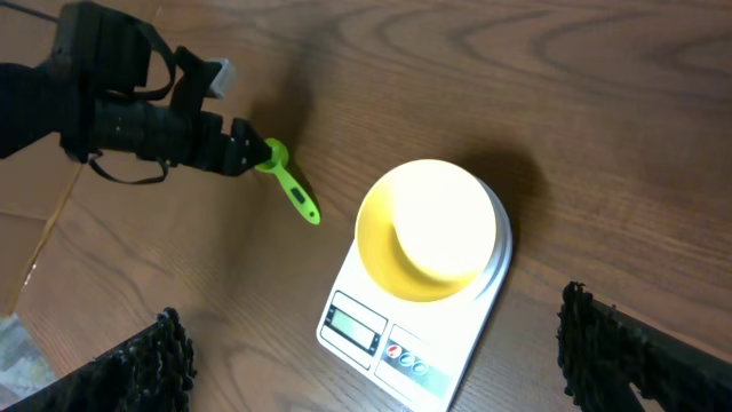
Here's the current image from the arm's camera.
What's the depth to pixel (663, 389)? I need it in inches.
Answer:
2.4 in.
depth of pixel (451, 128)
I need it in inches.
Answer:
15.9 in.
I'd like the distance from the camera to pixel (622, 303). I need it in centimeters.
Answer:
29.4 cm.
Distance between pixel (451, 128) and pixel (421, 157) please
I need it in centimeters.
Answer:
4.4 cm.
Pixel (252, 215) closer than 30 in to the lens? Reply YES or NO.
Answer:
YES.
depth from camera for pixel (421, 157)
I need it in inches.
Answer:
16.2 in.
